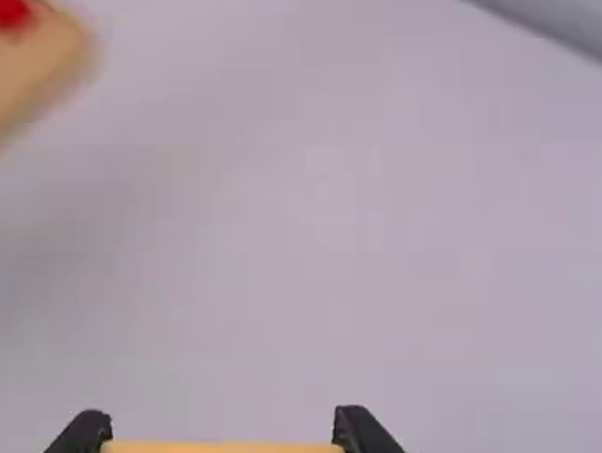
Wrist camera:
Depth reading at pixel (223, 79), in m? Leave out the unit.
0.458
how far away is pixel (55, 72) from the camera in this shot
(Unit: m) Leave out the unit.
0.498
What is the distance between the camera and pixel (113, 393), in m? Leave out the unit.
0.352
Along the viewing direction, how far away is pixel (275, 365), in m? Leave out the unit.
0.343
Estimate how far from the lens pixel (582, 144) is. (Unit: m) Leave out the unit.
0.376
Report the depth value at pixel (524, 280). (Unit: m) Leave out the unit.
0.342
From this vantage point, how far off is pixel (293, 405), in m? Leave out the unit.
0.331
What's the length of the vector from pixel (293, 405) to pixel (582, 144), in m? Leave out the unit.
0.213
